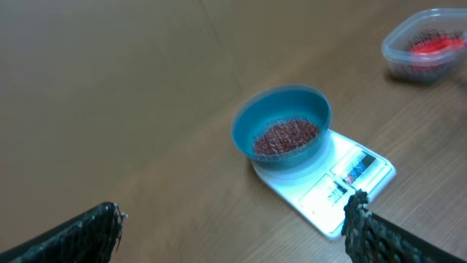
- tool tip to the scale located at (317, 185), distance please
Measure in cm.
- 31.1 cm
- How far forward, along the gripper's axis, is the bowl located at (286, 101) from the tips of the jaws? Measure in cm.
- 36.5 cm
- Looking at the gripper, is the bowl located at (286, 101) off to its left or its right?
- right
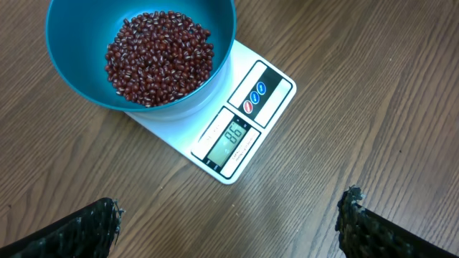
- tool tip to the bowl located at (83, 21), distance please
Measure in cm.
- 24.7 cm
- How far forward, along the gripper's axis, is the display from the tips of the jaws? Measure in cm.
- 17.0 cm
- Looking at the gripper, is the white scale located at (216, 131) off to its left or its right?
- left
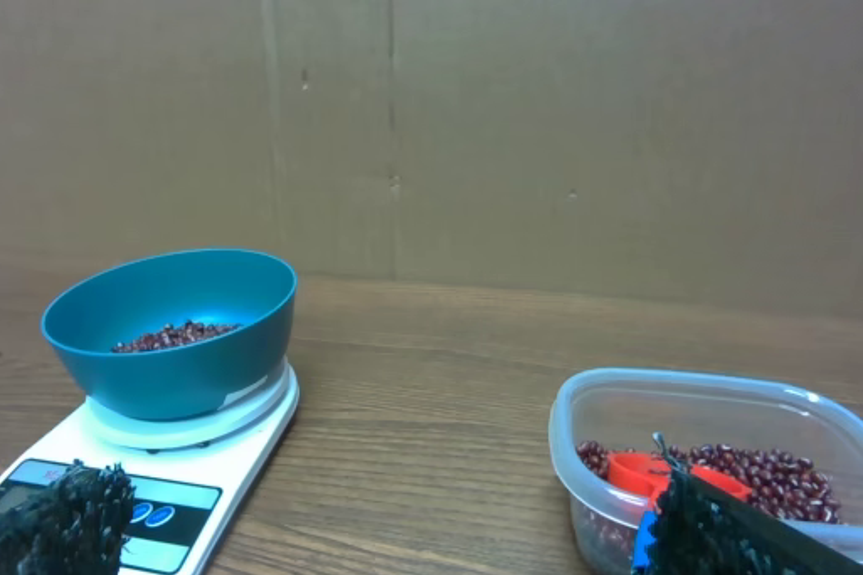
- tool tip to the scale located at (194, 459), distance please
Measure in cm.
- 28.5 cm
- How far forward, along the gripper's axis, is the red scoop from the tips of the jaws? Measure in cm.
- 14.5 cm
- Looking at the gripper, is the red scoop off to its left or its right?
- right
